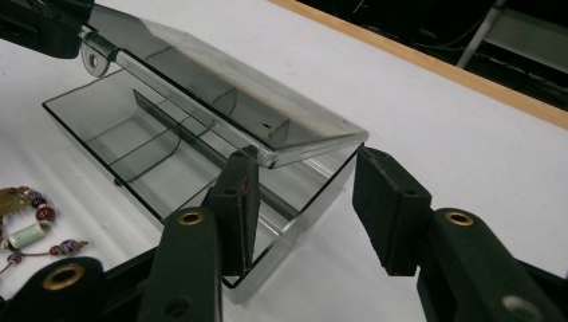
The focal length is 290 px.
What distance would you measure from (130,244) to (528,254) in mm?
264

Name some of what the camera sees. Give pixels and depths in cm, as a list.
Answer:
- dividers [166,144]: 22.0 cm

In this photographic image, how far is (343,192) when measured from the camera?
0.719 feet

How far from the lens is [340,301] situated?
170mm

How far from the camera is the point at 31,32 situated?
15.2 centimetres

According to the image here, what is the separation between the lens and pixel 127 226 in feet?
0.62

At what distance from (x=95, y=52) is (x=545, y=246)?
0.32 meters

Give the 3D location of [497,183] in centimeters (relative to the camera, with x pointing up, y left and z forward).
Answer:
(-1.8, -17.5, 23.6)

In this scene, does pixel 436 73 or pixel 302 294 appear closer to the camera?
pixel 302 294

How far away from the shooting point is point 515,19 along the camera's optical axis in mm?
1251

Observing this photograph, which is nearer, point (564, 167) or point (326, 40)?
point (564, 167)

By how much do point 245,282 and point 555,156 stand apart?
301 mm

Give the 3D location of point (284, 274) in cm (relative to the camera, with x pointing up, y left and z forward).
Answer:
(-6.9, -0.1, 17.8)

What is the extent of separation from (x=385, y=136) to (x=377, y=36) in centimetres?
23.2

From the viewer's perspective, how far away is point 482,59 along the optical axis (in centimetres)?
170.9

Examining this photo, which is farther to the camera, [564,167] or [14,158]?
[564,167]

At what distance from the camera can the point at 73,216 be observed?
191 mm

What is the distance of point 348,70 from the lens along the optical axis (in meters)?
0.33
